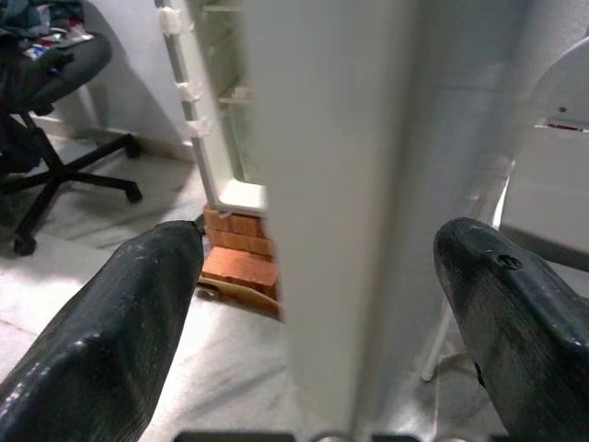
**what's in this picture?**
A wrist-camera view between two black gripper fingers of a blurry pale upright panel close to the lens, with an open white unit, some reddish bricks and a rolling chair base behind it.

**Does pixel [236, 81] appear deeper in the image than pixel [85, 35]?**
nope

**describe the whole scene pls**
Two shiny black gripper fingers reach in from the left and right, with a pale upright panel blurred between them. Behind it is an open white unit with shelves, with reddish bricks near its base on a light, marble-look floor. A black wheeled chair is at upper left and part of a white seat shows at the right edge.

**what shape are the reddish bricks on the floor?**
rectangular blocks

